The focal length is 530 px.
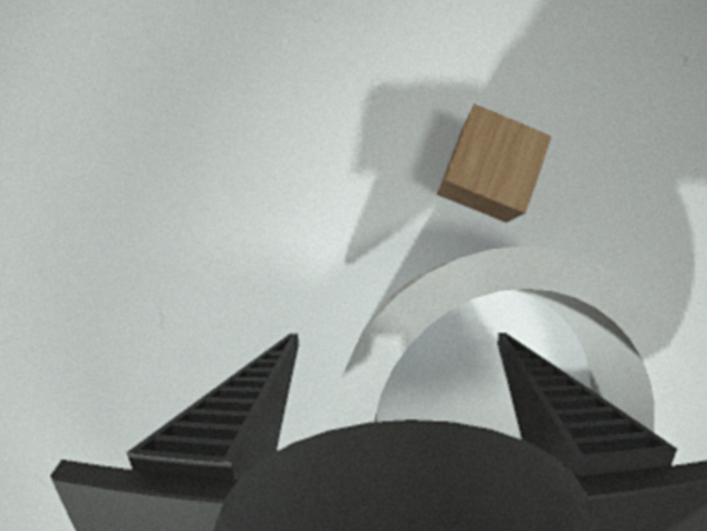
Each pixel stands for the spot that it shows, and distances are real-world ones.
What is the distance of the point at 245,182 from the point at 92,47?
9.1cm

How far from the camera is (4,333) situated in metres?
0.183

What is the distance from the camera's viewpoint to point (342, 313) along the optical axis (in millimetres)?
175

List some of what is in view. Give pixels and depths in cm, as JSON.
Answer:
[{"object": "cube", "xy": [494, 164], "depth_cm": 14.9}]

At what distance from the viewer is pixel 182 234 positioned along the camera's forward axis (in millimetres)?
179

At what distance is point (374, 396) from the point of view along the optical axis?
0.413 feet

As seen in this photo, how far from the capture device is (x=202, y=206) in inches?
7.06

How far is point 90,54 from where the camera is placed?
18.5 centimetres

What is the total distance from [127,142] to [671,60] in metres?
0.211

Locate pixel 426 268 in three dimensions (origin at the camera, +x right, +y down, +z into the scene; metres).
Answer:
(0.024, 0.001, 0.174)

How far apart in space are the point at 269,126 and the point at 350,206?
0.041m

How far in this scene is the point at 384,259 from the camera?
6.89 inches

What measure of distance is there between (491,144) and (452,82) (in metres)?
0.040

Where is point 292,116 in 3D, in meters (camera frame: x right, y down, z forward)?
(-0.021, -0.052, 0.179)

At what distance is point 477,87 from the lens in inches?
6.91
